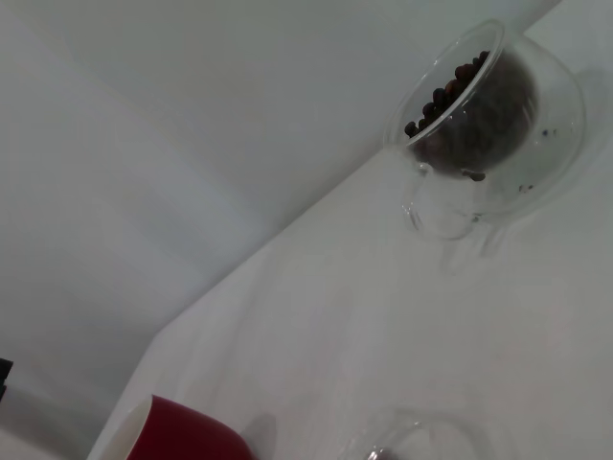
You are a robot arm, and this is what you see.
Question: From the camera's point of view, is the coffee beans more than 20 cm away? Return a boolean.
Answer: true

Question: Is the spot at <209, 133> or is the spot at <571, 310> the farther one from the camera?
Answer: Of the spot at <209, 133> and the spot at <571, 310>, the more remote from the camera is the spot at <209, 133>.

